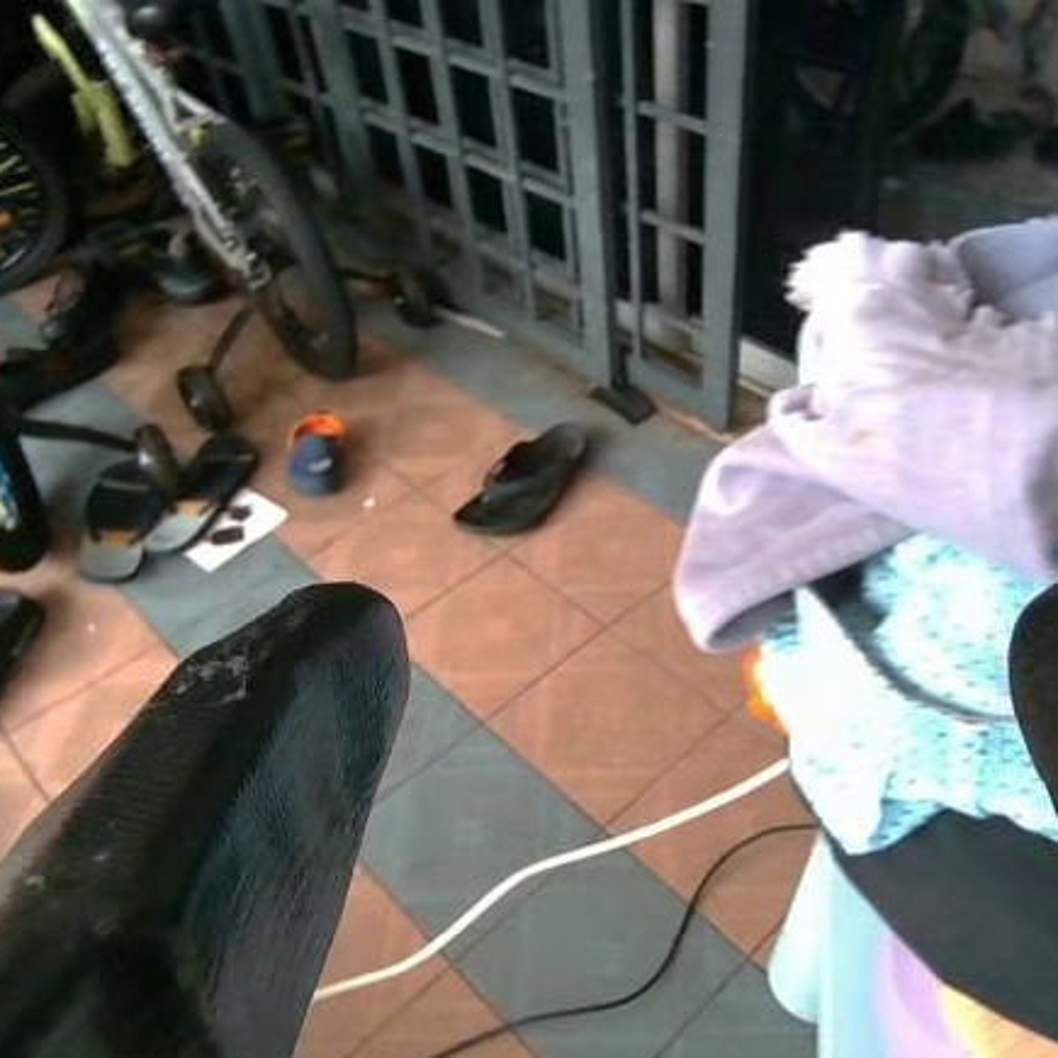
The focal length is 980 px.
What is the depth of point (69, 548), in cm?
121.8
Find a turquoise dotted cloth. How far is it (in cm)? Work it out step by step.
Pixel: (884, 679)
Edge pixels: (892, 548), (922, 824)
Apparent size = sqrt((922 - 892)**2 + (824 - 548)**2) = 278 px
True size ~ 8.7 cm
Depth = focal length * true size / apparent size = 980 * 8.7 / 278 = 30.7 cm
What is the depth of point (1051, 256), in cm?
34.7
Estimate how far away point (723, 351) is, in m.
1.20
